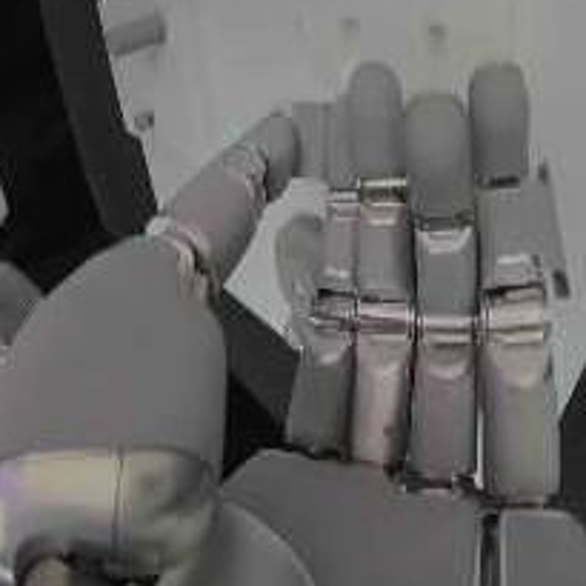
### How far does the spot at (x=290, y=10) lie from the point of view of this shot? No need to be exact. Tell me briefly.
The spot at (x=290, y=10) is at a depth of 154 mm.

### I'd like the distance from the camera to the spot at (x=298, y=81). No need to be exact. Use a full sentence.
Seen from the camera, the spot at (x=298, y=81) lies at a depth of 168 mm.

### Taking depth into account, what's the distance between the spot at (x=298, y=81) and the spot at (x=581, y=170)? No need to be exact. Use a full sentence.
The direct distance between the spot at (x=298, y=81) and the spot at (x=581, y=170) works out to 121 mm.

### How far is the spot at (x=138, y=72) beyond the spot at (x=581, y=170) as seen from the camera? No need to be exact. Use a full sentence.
Compared with the spot at (x=581, y=170), the spot at (x=138, y=72) is farther from the lens by 152 mm.

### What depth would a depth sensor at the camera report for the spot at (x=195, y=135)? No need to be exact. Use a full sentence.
In camera coordinates, the spot at (x=195, y=135) has a depth of 251 mm.

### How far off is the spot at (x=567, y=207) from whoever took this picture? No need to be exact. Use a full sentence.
Judging by eye, the spot at (x=567, y=207) is 117 mm from the camera.

